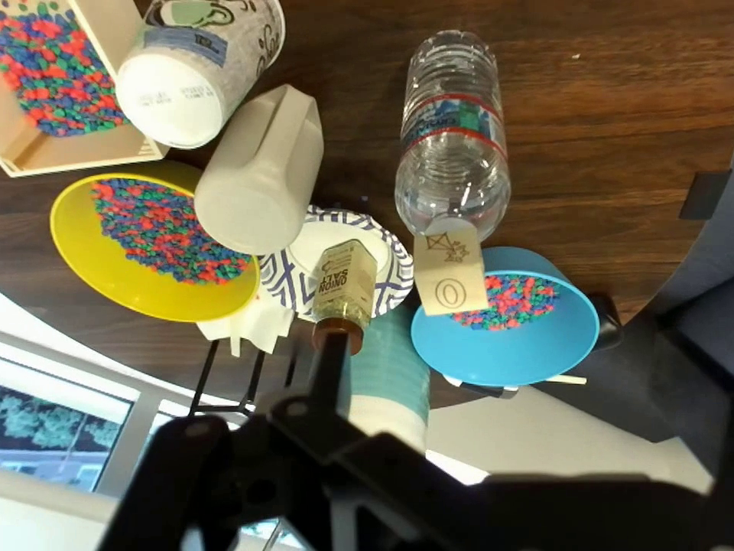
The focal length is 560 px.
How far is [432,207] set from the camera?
28.8 cm

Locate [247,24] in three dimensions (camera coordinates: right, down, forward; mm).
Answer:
(-74, -156, 356)

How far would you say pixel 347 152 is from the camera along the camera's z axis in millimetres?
477

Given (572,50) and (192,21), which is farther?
(572,50)

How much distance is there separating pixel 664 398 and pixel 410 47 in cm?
32.7

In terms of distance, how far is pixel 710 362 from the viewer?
129 mm

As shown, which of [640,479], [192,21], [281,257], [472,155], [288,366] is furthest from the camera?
[288,366]

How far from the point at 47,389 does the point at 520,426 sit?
107.6 cm

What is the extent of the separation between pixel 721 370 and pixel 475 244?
0.134 m

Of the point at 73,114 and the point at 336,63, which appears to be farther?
the point at 73,114

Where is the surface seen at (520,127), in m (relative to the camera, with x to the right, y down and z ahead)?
(0.122, -0.118, 0.441)

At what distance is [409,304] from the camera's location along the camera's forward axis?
605 millimetres

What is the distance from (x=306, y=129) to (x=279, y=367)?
38.9 cm

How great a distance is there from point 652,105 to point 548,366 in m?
0.270

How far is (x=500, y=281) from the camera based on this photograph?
0.541 m

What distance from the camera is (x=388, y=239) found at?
0.490 m

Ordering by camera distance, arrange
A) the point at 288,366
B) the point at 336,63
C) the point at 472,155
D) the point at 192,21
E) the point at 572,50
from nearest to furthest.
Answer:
1. the point at 472,155
2. the point at 192,21
3. the point at 572,50
4. the point at 336,63
5. the point at 288,366

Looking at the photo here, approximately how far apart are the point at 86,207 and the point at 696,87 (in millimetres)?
501

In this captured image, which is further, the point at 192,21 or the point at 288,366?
the point at 288,366

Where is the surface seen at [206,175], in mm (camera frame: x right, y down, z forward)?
(-110, -68, 392)

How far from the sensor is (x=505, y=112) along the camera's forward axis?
433 mm

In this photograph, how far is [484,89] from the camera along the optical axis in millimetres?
335

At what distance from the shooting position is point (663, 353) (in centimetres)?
14.9
